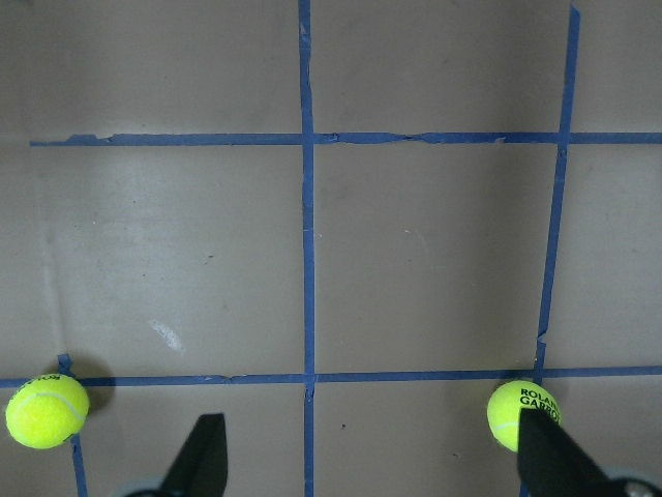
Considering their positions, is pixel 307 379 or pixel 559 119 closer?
pixel 559 119

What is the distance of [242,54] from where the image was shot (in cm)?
41.7

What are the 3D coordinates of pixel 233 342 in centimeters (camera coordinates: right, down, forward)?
(-10.4, 9.7, 47.8)

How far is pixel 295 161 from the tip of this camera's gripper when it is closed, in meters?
0.32

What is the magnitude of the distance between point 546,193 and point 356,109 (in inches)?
7.79

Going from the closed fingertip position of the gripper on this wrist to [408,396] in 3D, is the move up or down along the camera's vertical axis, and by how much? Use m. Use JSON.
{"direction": "down", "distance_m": 0.097}

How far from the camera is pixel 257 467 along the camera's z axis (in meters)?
0.51

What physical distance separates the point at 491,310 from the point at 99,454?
434 millimetres

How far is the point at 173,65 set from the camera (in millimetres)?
417

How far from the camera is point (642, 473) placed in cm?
53.3

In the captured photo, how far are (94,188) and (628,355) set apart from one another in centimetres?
55.7

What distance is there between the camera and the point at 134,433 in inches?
19.56

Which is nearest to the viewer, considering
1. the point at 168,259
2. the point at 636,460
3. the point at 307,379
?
the point at 168,259

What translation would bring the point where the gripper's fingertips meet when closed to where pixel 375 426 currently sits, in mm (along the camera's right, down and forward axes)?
(30, 131, 346)

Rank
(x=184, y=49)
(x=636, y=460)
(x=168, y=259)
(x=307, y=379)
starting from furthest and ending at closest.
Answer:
(x=636, y=460) > (x=307, y=379) > (x=168, y=259) > (x=184, y=49)

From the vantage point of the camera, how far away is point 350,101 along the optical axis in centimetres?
43.0

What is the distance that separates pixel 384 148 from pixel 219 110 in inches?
5.99

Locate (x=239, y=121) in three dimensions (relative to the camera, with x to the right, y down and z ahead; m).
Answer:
(-0.088, -0.111, 0.430)

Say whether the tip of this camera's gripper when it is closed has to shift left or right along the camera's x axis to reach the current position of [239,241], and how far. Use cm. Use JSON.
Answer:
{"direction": "left", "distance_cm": 10.4}

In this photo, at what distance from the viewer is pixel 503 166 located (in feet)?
1.47

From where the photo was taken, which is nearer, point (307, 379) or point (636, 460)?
point (307, 379)

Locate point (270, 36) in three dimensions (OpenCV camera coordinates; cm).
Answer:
(-5.8, -18.1, 41.5)

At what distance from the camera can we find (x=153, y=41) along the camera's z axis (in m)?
0.41

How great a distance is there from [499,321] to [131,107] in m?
0.40

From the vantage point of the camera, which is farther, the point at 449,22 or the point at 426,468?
the point at 426,468

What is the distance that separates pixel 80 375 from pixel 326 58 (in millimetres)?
390

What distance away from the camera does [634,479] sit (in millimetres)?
534
